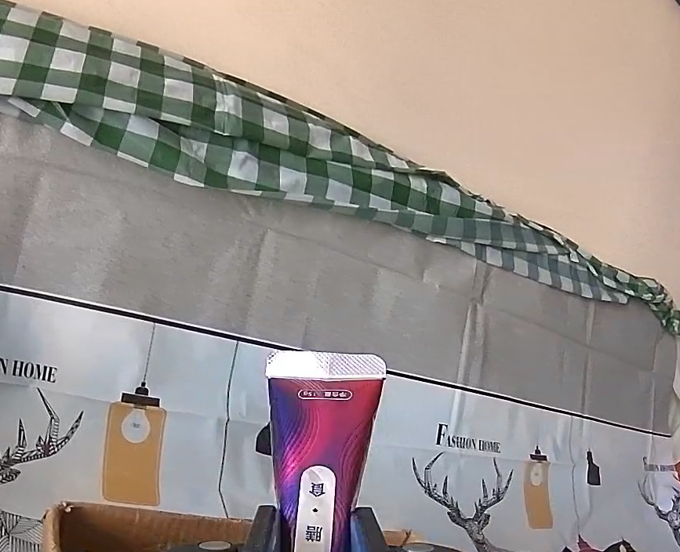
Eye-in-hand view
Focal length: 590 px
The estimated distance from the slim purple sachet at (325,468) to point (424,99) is 84.1 cm.
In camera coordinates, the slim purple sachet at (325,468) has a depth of 11.2 cm.
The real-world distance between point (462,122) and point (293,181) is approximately 39.1 cm.
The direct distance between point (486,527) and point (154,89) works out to 69.8 cm.
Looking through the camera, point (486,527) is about 74.4 cm away.
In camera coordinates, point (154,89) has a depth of 57.1 cm.
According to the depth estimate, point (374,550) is 10.0 cm from the camera.
